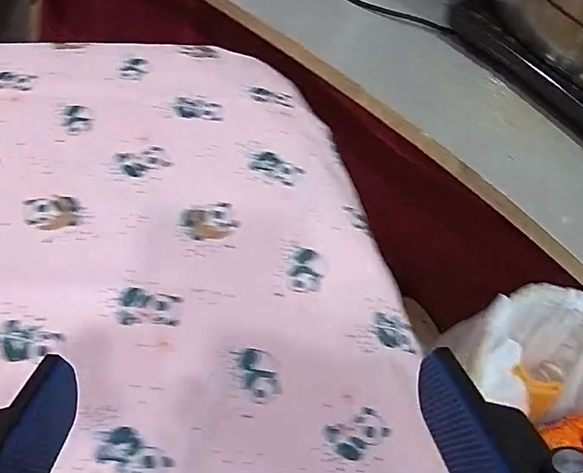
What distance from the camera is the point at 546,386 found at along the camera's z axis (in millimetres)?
417

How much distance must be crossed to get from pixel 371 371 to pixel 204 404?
0.10m

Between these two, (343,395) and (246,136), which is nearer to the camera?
(343,395)

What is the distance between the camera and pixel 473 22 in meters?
0.57

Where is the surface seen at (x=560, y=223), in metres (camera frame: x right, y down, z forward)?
(0.242, -0.009, 0.437)

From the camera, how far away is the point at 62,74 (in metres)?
0.40

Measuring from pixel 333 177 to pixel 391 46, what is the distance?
0.22 meters

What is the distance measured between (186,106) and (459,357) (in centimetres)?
27.9

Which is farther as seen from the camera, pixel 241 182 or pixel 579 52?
pixel 579 52

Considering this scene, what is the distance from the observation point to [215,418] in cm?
26.7

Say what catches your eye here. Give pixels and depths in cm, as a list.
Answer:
- pink panda-print table [155,255]: 32.1 cm

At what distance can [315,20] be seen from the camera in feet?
1.72

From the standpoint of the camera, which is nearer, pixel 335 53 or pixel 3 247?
pixel 3 247

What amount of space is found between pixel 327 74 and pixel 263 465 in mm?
349

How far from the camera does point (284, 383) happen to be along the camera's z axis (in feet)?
0.96

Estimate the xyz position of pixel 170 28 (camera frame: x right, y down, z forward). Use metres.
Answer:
(-0.146, -0.256, 0.610)

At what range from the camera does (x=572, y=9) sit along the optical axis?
49.0cm

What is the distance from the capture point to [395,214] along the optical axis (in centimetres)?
63.0
